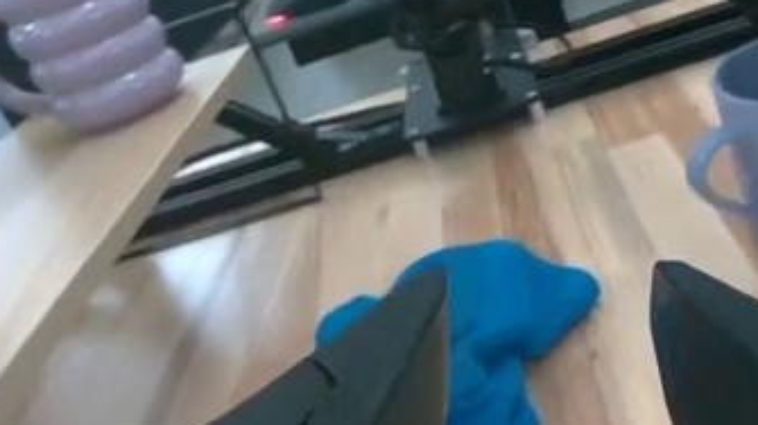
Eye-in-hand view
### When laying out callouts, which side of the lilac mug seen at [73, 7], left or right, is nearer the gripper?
right

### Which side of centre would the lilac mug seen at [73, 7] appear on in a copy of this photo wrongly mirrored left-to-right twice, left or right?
left

